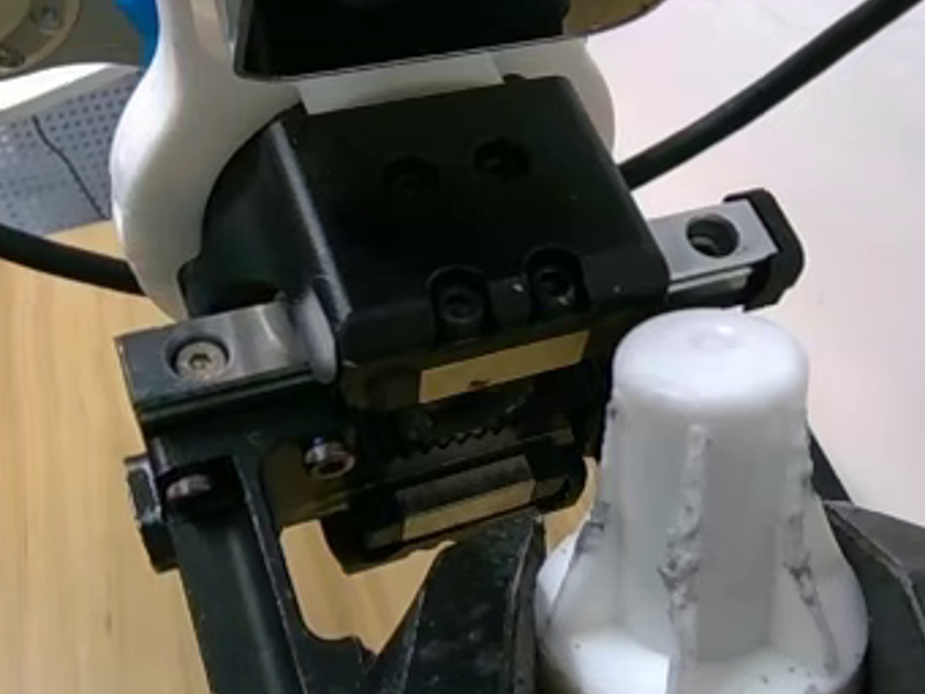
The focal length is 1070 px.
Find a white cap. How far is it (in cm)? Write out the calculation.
Pixel: (703, 610)
Endpoints: (540, 604), (863, 604)
Size in the image = 863 - 540 = 323 px
Real size ≈ 2.4 cm
Distance = focal length * real size / size in the image = 1070 * 2.4 / 323 = 8.0 cm
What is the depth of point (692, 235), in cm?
14.0
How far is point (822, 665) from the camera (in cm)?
7.6
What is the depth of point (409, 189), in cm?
12.1
